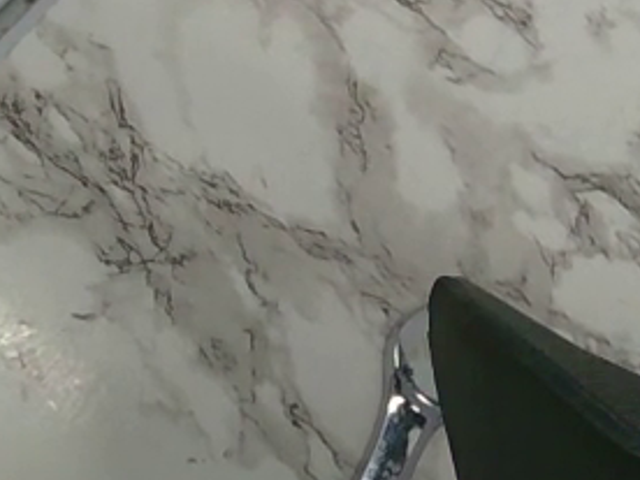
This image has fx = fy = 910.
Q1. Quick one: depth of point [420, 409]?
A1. 37.6 cm.

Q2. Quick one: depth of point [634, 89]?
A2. 44.7 cm.

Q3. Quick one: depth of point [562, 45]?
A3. 43.7 cm.

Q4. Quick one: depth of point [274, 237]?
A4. 36.9 cm.

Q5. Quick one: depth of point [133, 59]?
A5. 36.3 cm.

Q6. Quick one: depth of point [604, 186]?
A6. 42.9 cm.

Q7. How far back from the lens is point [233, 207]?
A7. 36.5 cm.

